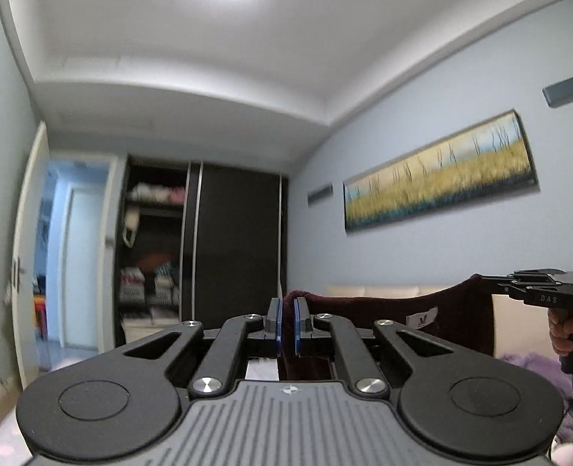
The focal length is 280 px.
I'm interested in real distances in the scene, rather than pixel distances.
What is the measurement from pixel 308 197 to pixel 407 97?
145.6cm

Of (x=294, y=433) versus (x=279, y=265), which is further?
(x=279, y=265)

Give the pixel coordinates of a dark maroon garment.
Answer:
[385, 313]

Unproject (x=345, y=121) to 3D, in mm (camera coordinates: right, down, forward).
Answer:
(530, -1013, 2357)

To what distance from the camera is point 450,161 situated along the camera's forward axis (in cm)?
135.5

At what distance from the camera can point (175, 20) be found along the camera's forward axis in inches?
58.39

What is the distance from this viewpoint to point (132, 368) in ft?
0.199

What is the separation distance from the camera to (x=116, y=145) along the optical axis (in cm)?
234.9

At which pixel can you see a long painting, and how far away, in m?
[438, 182], 1.433 m

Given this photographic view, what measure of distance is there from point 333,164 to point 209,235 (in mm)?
1395

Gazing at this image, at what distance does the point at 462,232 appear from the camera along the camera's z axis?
1278mm

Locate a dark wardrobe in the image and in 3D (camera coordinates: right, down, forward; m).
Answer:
[236, 246], at (-0.518, 0.134, 2.859)

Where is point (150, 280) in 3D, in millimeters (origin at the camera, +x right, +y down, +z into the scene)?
(-1396, 484, 2587)

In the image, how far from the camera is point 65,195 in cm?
286.3

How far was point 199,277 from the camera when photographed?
263.3 centimetres

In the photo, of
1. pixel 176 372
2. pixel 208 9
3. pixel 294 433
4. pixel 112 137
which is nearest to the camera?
pixel 294 433

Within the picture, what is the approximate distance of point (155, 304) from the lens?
2.537m

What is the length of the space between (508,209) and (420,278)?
0.671m

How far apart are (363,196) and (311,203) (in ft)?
2.577

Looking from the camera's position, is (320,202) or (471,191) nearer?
(471,191)
